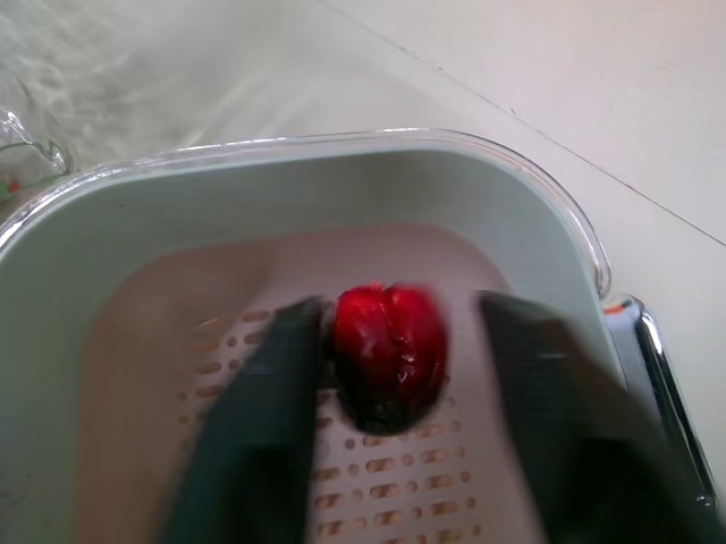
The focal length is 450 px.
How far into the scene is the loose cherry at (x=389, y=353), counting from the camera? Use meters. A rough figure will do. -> 0.08 m
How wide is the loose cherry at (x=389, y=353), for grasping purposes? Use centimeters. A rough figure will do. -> 2 cm
